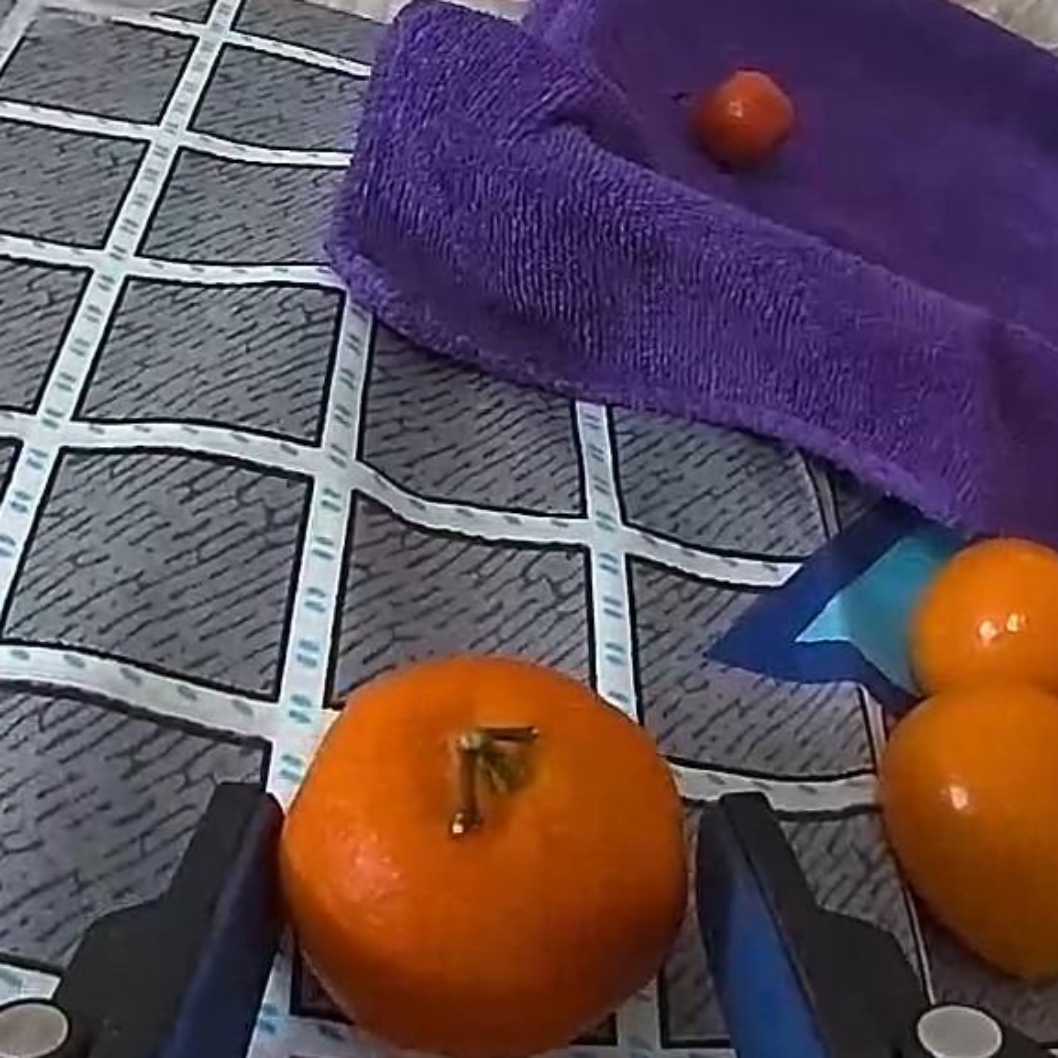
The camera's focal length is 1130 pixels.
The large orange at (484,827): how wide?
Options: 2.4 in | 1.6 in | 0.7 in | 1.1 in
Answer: 1.6 in
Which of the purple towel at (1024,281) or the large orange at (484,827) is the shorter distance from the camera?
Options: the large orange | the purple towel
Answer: the large orange
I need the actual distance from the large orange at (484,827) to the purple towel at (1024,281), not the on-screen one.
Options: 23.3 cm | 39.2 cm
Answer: 23.3 cm
